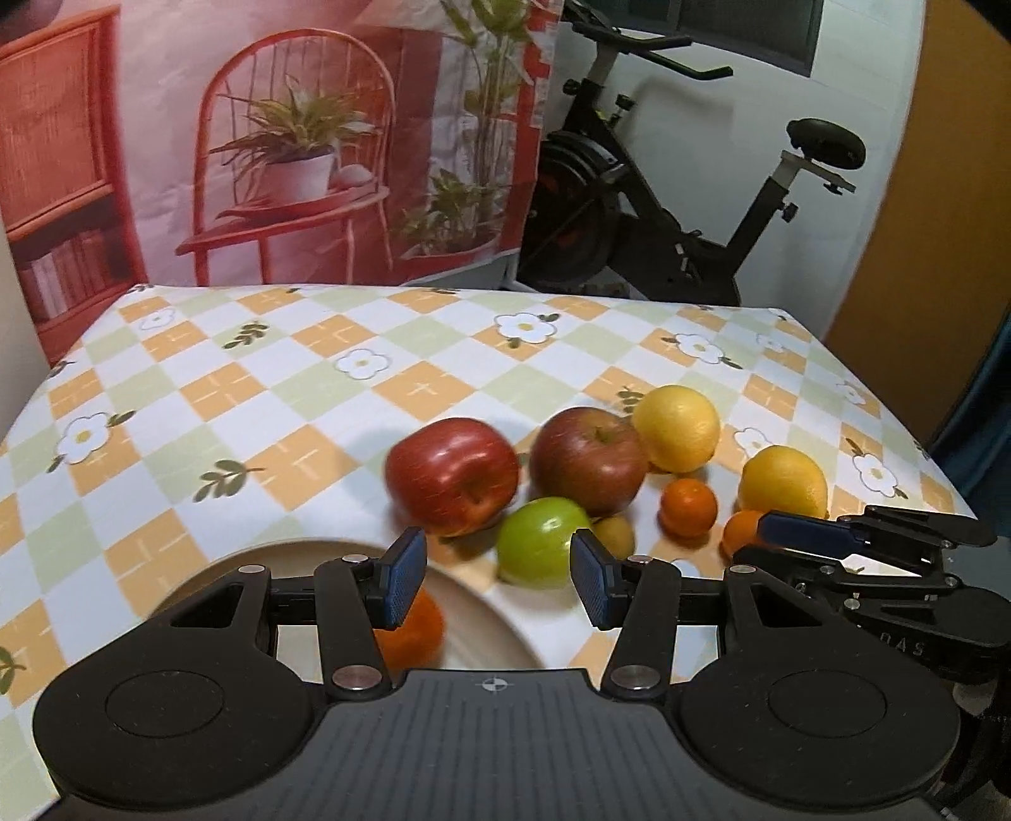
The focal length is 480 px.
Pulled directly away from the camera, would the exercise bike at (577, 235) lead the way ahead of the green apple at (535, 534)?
Yes.
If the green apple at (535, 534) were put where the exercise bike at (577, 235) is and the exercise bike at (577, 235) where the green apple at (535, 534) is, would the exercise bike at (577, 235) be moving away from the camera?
No.
